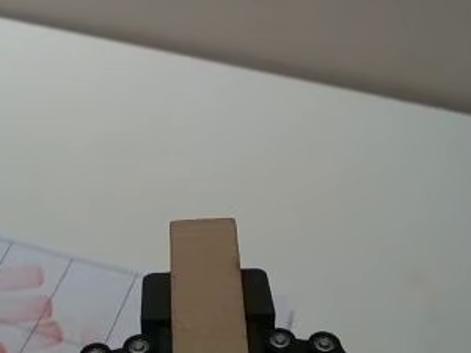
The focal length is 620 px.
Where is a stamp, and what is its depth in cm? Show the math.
Position in the image: (208, 306)
Opposite edges: (170, 318), (248, 318)
Size in the image = 248 - 170 = 78 px
True size: about 1.8 cm
Distance = focal length * true size / size in the image = 620 * 1.8 / 78 = 14.3 cm
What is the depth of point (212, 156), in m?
0.34
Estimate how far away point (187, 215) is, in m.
0.31
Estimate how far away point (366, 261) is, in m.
0.29
